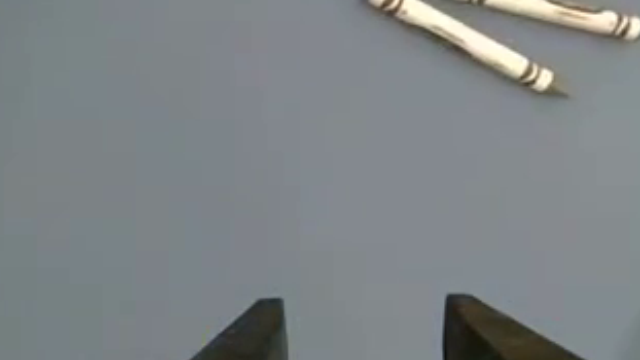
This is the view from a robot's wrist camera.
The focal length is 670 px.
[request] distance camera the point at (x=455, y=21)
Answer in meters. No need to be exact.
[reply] Looks like 0.25m.
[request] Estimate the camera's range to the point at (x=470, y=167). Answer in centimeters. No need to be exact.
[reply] Roughly 26cm from the viewpoint.
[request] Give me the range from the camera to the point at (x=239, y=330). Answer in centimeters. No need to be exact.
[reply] 9cm.
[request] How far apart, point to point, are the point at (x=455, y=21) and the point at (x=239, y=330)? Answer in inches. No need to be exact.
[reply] About 7in apart.
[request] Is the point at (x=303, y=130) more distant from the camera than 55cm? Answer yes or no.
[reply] no
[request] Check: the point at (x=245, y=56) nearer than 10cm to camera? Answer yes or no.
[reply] no
